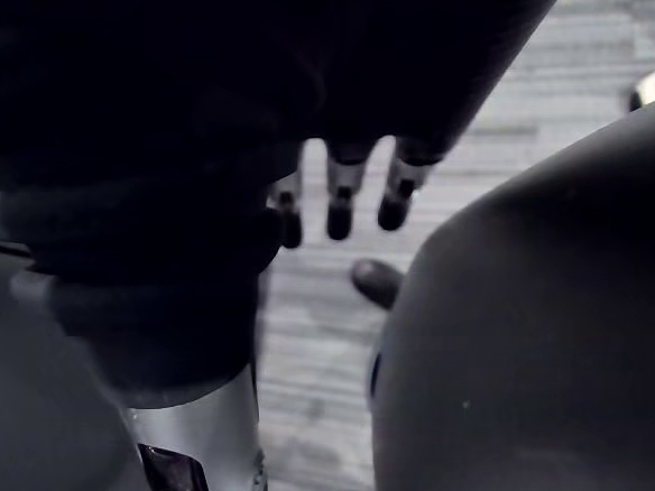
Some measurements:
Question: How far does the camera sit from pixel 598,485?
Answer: It's roughly 9.1 centimetres from the lens.

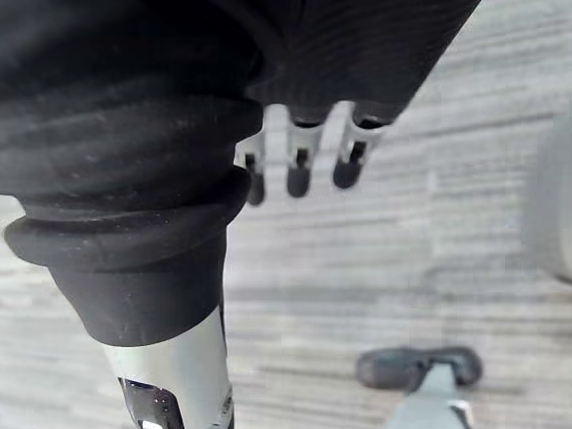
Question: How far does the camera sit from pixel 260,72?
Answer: It's roughly 7.4 centimetres from the lens.

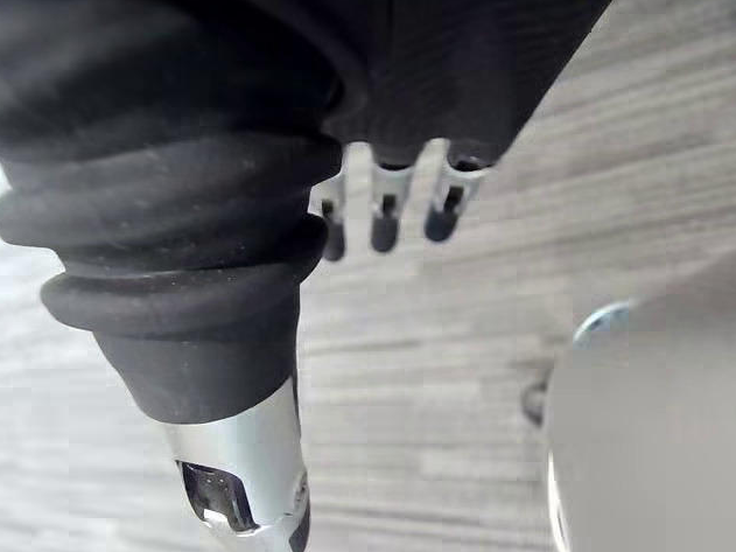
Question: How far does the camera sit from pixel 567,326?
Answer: It's roughly 51.9 centimetres from the lens.

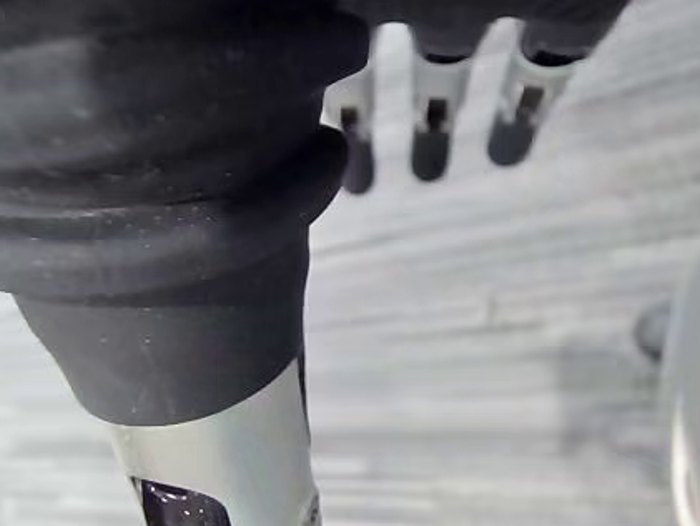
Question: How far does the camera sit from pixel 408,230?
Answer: It's roughly 67.4 centimetres from the lens.

